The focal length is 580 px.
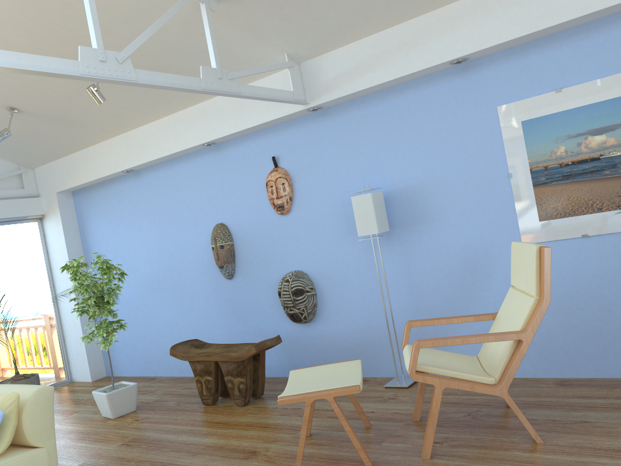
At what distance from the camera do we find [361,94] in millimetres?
4380

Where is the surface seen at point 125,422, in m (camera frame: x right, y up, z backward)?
(-1.50, -1.54, -4.70)

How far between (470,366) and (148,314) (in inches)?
155

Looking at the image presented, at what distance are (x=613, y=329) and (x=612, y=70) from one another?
5.22 ft

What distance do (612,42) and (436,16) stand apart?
3.56 feet

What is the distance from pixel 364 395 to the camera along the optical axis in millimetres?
4260

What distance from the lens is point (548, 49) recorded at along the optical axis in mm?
3663

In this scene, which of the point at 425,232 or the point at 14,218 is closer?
the point at 425,232

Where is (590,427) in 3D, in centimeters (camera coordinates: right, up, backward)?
(145, -101, -302)

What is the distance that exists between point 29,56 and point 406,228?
2.75 meters

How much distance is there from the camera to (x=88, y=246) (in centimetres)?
670

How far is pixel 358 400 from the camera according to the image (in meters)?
4.16

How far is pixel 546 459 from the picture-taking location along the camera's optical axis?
2757 mm

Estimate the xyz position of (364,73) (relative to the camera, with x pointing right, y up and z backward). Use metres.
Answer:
(0.39, 1.16, -4.20)

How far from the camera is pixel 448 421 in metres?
3.46

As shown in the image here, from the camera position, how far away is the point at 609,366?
367 cm

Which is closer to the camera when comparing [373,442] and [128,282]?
[373,442]

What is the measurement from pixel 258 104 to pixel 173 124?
3.40 ft

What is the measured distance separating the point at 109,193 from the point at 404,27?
12.6 ft

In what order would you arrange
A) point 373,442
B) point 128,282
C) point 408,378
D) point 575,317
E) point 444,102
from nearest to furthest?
point 373,442 < point 575,317 < point 444,102 < point 408,378 < point 128,282

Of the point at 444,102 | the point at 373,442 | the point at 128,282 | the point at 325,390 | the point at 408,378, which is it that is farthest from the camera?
the point at 128,282

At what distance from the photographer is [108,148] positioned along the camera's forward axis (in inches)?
235
